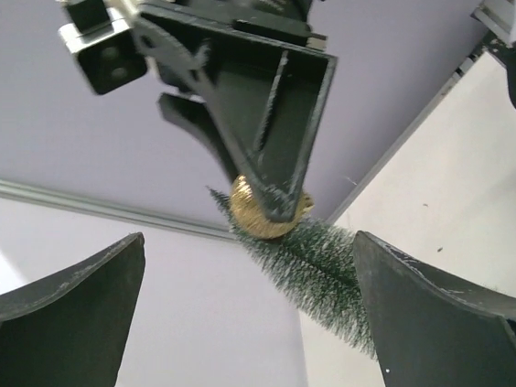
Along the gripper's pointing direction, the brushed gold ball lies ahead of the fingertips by 25 millimetres.
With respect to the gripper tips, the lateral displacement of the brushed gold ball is 2 millimetres to the left.
